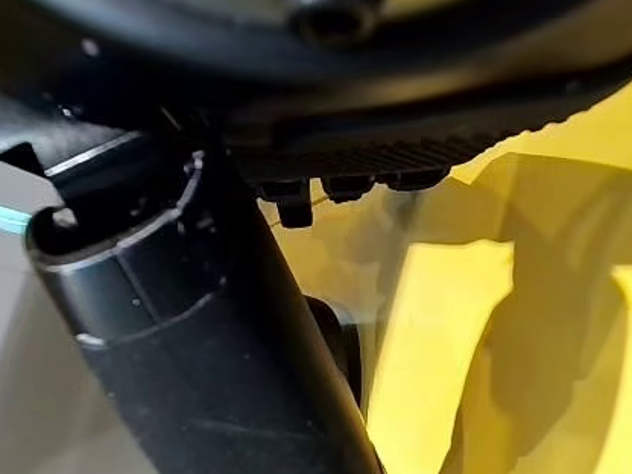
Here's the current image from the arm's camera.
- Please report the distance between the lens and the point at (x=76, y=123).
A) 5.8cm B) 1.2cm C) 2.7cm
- A)
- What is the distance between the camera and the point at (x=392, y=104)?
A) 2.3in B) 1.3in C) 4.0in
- A)
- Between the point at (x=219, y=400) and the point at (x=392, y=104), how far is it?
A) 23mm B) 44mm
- B)
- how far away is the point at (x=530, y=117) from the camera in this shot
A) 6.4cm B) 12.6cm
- A)
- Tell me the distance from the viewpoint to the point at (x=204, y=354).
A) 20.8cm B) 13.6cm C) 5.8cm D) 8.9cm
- C)
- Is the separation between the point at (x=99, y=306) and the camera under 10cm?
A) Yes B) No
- A)
